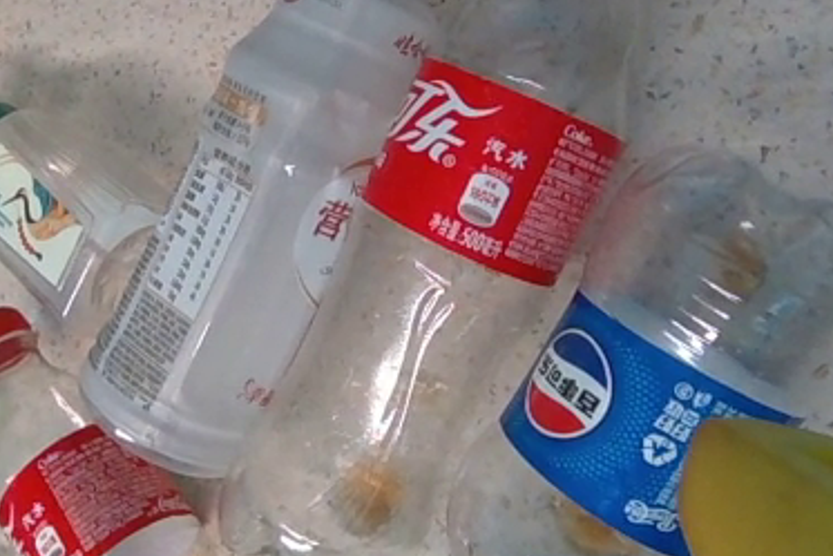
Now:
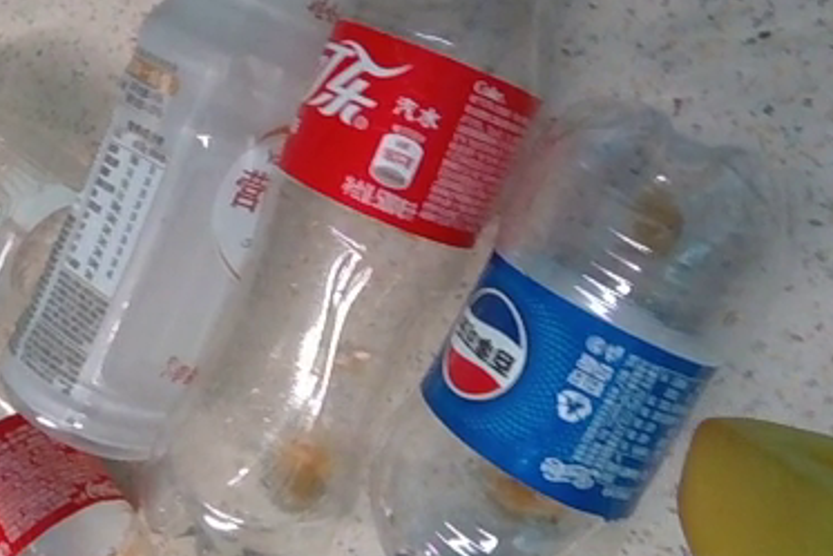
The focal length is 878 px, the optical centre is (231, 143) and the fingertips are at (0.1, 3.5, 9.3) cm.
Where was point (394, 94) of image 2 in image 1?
[483, 135]
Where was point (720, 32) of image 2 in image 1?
[810, 81]
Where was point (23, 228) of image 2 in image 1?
[103, 246]
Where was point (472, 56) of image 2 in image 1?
[560, 99]
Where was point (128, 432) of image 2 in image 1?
[204, 450]
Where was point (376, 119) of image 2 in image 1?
[464, 158]
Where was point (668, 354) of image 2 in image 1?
[755, 403]
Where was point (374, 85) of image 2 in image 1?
[462, 125]
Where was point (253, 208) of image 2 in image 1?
[334, 237]
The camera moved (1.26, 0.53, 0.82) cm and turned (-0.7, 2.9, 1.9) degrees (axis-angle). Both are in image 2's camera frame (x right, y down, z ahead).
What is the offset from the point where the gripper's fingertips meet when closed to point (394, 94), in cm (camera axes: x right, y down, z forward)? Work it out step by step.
In image 1: (483, 135)
Lens distortion: small
Without the rotation = (483, 135) rotated by (0.7, -2.9, -1.9) degrees = (435, 117)
Parallax in x = 435 − 394 = 41 px
Pixels from centre = 435 − 231 = 204 px
Depth = (focal length × move right − pixels from centre × move ahead) ÷ parallax = (878 × 1.26 − 204 × 0.82) ÷ 41 = (1106.28 − 167.28) ÷ 41 = 939 ÷ 41 = 22.9 cm
Right of the camera = (x − centre x) × depth ÷ focal length = (394 − 231) × 22.9 ÷ 878 = 4.3 cm
Down from the camera = (y − centre y) × depth ÷ focal length = (94 − 143) × 22.9 ÷ 878 = -1.3 cm
From the fingertips = (right, down, depth) − fingertips = (4.3, -1.3, 22.9) − (0.1, 3.5, 9.3) = (4.2, -4.8, 13.6) cm
Between the fingers? no
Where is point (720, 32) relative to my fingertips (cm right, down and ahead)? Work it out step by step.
In image 1: (810, 81)
Lens distortion: too large to triangulate
Estimated depth ≈ 23.6 cm
Right of the camera ≈ 13.3 cm
Down from the camera ≈ -3.0 cm
From the fingertips = (right, down, depth) − fingertips = (13.3, -3.0, 23.6) − (0.1, 3.5, 9.3) = (13.2, -6.5, 14.3) cm
Between the fingers? no
